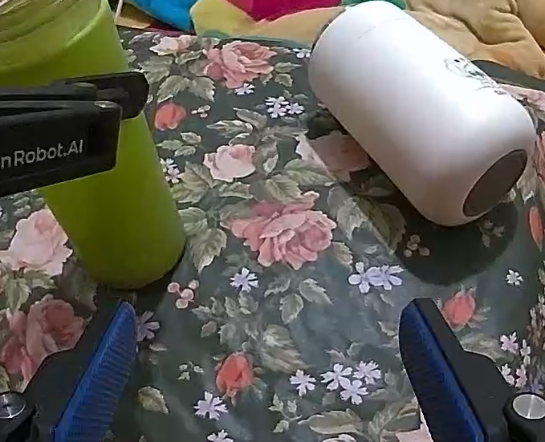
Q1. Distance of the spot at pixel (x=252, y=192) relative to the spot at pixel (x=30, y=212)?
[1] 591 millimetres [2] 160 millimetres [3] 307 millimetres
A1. 2

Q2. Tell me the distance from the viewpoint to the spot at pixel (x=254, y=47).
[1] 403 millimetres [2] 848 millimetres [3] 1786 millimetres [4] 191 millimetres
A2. 1

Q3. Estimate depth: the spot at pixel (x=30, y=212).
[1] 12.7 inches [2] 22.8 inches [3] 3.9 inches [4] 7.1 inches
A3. 1

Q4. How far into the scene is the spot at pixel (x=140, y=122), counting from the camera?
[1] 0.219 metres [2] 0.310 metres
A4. 1

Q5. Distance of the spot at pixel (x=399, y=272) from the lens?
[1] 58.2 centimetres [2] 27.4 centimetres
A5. 2

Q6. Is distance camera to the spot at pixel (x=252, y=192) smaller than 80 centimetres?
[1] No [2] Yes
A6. 2

